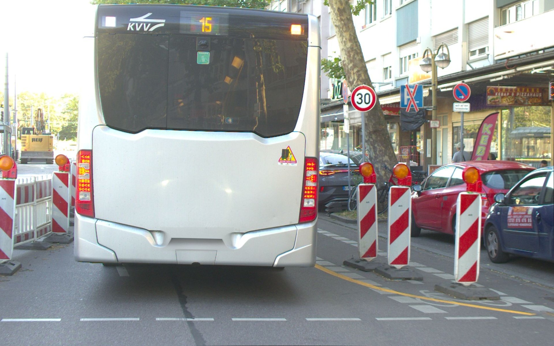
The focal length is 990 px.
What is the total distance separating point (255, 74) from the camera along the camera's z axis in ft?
32.2

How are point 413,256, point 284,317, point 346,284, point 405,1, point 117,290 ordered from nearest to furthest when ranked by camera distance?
point 284,317 < point 117,290 < point 346,284 < point 413,256 < point 405,1

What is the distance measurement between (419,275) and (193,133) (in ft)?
14.2

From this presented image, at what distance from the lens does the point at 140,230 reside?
973cm

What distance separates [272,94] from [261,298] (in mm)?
2281

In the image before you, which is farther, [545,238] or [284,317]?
[545,238]

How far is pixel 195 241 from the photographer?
9748mm

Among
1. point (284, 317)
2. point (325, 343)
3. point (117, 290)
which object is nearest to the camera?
point (325, 343)

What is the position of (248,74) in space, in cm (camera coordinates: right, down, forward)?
(-26, -94, 982)

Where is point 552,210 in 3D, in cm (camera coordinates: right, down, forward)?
(359, 53, 1280)

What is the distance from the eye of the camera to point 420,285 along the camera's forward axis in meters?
12.2

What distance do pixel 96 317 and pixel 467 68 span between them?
2006 cm

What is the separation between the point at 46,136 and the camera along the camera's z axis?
3062 inches

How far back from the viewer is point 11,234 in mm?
12529

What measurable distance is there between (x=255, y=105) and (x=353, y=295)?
8.89ft

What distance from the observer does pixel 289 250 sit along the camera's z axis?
389 inches

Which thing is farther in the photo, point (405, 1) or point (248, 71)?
point (405, 1)

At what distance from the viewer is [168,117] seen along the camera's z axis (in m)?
9.76

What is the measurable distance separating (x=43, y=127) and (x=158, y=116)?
71.0 meters

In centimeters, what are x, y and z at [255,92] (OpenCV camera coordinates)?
(-19, -76, 981)

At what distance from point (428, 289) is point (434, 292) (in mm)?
87

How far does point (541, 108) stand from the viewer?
2600cm

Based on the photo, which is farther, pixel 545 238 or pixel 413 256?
pixel 413 256
